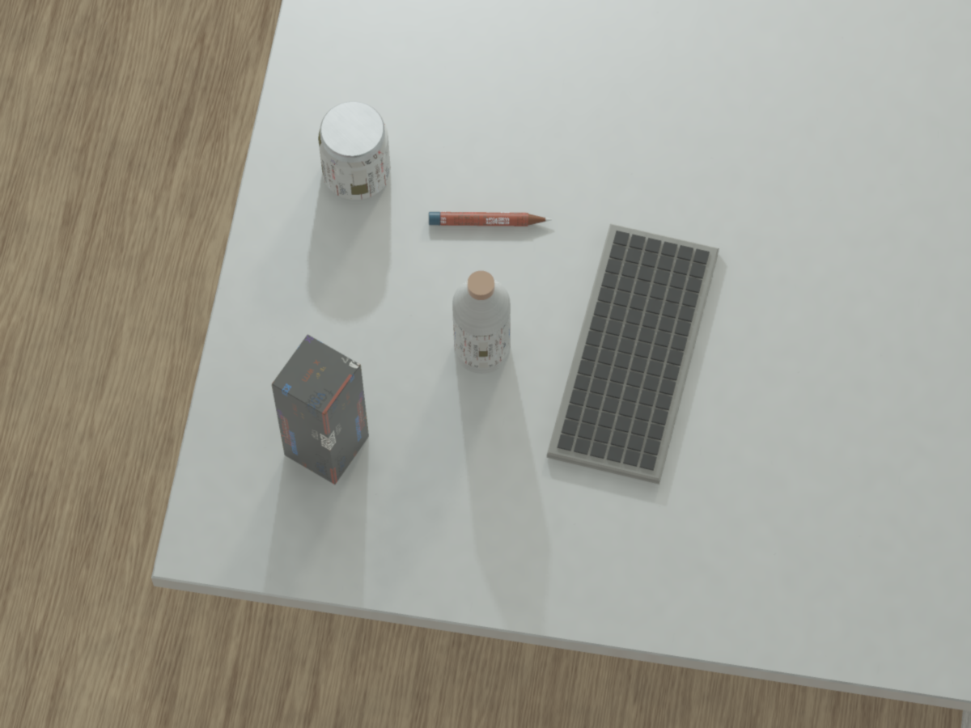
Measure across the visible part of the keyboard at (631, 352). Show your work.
Actual span: about 13.0 cm
Endpoints: (578, 339), (689, 367)
Span in the image = sqrt((689 - 578)^2 + (367 - 339)^2) = 114 px
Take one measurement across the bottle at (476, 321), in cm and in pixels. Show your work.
Actual span: about 6.3 cm
Endpoints: (453, 321), (510, 321)
Span in the image = 510 - 453 = 57 px
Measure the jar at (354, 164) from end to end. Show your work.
Actual span: about 11.9 cm
Endpoints: (349, 101), (358, 198)
Span in the image = sqrt((358 - 349)^2 + (198 - 101)^2) = 97 px
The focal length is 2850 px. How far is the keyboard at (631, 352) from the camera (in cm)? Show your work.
Depth = focal length * actual span / span in the image = 2850 * 13.0 / 114 = 325.0 cm
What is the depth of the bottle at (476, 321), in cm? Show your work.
Depth = focal length * actual span / span in the image = 2850 * 6.3 / 57 = 315.0 cm
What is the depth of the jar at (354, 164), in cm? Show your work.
Depth = focal length * actual span / span in the image = 2850 * 11.9 / 97 = 349.6 cm
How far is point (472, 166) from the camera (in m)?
3.366
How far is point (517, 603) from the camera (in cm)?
313.6
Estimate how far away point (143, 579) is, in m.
4.052
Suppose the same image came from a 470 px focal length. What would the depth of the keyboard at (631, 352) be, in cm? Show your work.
Depth = focal length * actual span / span in the image = 470 * 13.0 / 114 = 53.6 cm
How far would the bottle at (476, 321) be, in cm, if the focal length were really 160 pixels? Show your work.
Depth = focal length * actual span / span in the image = 160 * 6.3 / 57 = 17.7 cm
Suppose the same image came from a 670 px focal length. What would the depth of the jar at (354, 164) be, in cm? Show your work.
Depth = focal length * actual span / span in the image = 670 * 11.9 / 97 = 82.2 cm
